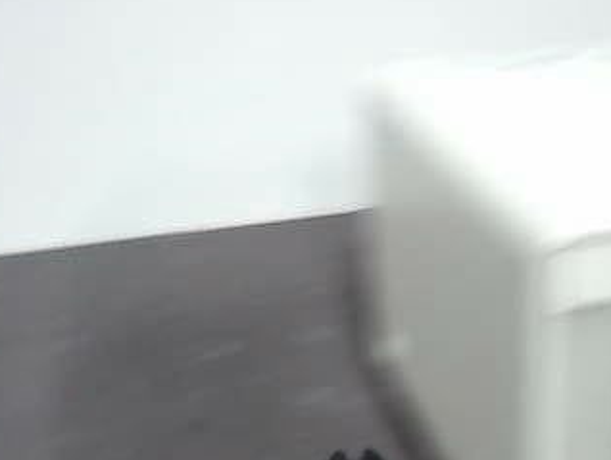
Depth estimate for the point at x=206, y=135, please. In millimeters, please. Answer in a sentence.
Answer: The distance between the camera and the point at x=206, y=135 comes out to 713 mm.
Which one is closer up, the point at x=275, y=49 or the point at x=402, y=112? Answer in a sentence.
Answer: The point at x=275, y=49 and the point at x=402, y=112 differ in depth, and the closer of them is the point at x=402, y=112.
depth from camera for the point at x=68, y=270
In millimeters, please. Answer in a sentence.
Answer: The range from the camera to the point at x=68, y=270 is 697 mm.
